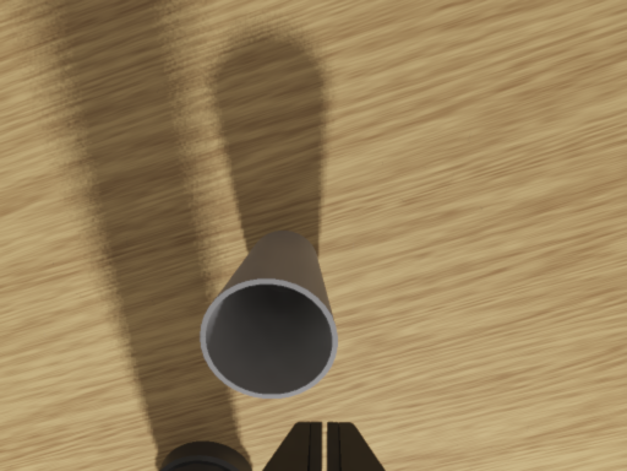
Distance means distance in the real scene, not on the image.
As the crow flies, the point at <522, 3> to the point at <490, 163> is 0.106 meters.
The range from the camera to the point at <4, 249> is 0.363 meters.
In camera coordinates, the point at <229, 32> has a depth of 0.310 meters.
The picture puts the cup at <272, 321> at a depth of 0.331 meters.
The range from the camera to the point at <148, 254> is 0.363 meters.
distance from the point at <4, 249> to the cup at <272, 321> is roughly 0.222 meters
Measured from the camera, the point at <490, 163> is 0.336 meters away.
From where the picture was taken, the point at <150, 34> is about 0.311 meters away.
